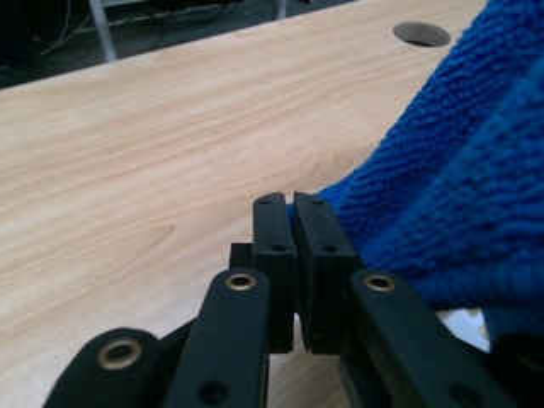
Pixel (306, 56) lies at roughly 0.299 m from the camera.
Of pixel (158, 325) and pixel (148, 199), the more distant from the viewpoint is pixel (148, 199).
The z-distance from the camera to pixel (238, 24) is 1.751 m.
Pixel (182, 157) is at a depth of 0.215 m.
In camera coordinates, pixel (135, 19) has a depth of 1.728 m.
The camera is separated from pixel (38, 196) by 0.190 m.
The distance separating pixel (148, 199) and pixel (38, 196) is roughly 0.060 m.
